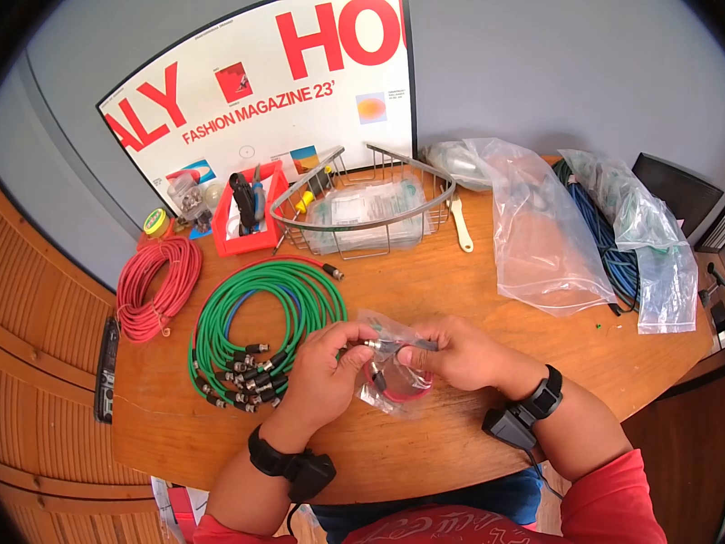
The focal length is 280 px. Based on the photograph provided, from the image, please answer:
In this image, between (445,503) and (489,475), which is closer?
(489,475)

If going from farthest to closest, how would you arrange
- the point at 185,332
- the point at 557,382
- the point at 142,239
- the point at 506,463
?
1. the point at 142,239
2. the point at 185,332
3. the point at 506,463
4. the point at 557,382

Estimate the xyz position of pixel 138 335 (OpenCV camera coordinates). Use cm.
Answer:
(-46.8, 12.0, 42.7)

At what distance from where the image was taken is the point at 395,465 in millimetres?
283

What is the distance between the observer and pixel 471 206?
0.475 metres

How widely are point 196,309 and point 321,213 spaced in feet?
0.982

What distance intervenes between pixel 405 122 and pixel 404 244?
0.244 meters

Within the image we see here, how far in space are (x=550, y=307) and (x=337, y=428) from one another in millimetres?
355

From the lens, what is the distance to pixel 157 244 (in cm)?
49.0

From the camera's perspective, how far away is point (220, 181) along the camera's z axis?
0.520 m

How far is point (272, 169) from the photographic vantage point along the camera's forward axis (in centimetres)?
50.8

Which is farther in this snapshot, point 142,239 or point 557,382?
point 142,239

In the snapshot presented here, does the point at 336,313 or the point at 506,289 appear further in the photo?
the point at 336,313

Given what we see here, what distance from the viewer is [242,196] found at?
438 mm

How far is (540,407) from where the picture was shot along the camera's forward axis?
21.9 cm

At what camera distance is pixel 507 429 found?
9.00 inches

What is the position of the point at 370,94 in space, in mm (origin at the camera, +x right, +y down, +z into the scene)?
(11, -313, 420)

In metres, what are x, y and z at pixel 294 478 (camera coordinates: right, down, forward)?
(-0.076, 0.222, 0.236)

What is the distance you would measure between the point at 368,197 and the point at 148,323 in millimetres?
475

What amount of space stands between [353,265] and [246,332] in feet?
0.673

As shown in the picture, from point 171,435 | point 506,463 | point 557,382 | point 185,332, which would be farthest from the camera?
point 185,332

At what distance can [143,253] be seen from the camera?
483mm

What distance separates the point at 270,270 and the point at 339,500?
36.9 centimetres
